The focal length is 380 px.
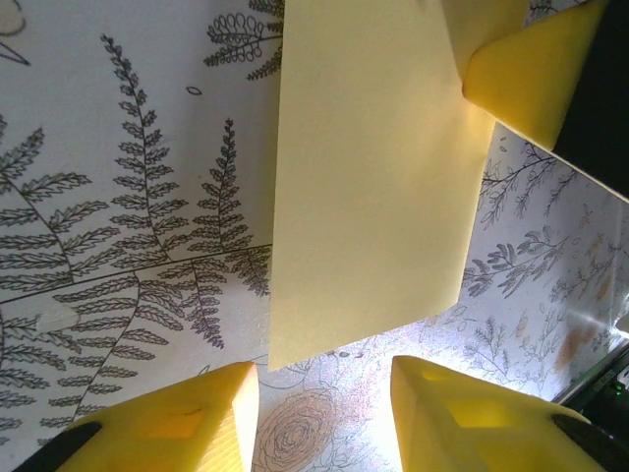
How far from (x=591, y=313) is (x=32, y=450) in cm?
35.9

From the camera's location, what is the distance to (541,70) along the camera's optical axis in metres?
0.098

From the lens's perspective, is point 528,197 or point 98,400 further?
point 528,197

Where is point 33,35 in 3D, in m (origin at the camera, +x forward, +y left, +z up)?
(0.066, 0.049, 0.035)

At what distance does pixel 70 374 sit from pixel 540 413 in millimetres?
97

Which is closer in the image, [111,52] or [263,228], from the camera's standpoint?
[111,52]

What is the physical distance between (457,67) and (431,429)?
113 mm

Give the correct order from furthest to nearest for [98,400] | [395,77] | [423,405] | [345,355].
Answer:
1. [345,355]
2. [395,77]
3. [98,400]
4. [423,405]

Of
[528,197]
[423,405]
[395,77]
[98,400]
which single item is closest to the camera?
[423,405]

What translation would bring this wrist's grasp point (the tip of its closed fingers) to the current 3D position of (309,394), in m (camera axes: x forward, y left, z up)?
(0.043, 0.005, -0.022)

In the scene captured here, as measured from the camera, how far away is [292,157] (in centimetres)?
10.2

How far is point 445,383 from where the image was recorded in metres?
0.075

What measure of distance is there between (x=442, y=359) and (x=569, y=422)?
130mm

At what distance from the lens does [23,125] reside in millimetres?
68

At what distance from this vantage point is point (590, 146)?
9.3cm

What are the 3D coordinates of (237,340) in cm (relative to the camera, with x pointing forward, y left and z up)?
(11.1, 2.3, -3.0)

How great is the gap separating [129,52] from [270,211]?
48mm

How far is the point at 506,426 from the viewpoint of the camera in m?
0.062

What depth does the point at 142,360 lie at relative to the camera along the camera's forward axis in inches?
3.77

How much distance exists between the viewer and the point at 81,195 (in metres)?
0.077

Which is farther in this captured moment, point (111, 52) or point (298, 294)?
point (298, 294)

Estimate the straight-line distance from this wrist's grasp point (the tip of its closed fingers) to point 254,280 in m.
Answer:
0.033

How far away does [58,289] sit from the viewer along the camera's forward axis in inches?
3.15

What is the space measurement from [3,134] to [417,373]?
0.091 meters

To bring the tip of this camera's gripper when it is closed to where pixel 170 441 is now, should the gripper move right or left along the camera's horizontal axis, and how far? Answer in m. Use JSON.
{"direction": "left", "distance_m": 0.025}

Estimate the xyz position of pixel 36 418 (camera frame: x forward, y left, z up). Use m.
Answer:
(0.085, 0.063, -0.041)

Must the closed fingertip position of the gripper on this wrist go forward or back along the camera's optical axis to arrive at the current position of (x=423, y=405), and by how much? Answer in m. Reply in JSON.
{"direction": "back", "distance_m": 0.026}
